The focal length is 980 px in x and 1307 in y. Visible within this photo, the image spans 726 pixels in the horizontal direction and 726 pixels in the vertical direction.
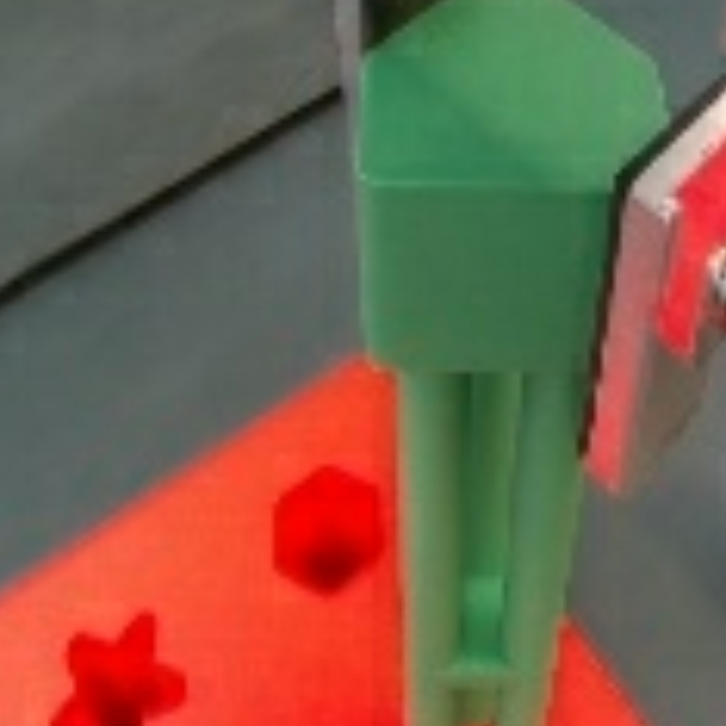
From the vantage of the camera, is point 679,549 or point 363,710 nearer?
point 363,710

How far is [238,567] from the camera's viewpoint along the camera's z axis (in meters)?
0.292

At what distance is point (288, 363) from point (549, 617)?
0.763 ft

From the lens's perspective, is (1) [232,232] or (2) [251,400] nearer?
(2) [251,400]

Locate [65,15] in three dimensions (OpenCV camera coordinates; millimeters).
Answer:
(-124, -109, 437)

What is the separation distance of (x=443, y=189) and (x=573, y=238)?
1.8 cm

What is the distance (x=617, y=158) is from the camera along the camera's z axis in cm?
12.6

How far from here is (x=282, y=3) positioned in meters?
0.475

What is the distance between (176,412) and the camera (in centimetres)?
39.1

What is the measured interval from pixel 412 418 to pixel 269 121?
33.2 centimetres

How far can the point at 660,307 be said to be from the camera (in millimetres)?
117

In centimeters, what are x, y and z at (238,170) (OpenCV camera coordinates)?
(-5.6, -6.5, 46.6)

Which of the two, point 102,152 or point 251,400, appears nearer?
point 251,400

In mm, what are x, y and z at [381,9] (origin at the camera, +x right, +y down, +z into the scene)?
(3, -36, 140)

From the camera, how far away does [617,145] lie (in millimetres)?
127

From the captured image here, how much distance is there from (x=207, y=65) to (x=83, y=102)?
5.7 cm

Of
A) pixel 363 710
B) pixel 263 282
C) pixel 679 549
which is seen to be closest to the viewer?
pixel 363 710

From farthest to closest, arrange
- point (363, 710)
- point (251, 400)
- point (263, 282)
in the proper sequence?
point (263, 282), point (251, 400), point (363, 710)

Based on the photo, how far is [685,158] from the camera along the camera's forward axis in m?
0.114

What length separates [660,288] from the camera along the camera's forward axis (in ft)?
0.381

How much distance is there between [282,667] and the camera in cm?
27.3

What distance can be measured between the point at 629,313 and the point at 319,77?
380 millimetres

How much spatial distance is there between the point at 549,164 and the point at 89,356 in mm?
316
